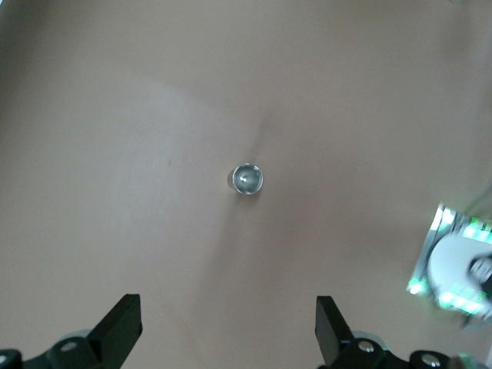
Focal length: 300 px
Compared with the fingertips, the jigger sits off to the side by 8 millimeters to the right.
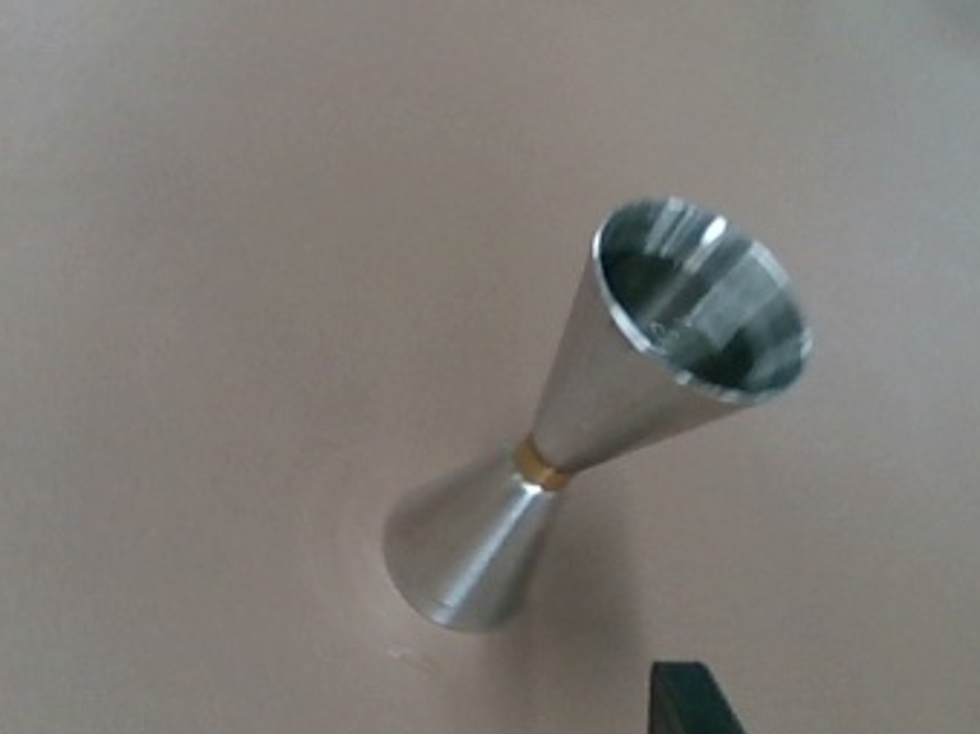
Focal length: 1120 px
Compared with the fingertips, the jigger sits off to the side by 52 millimeters to the right.
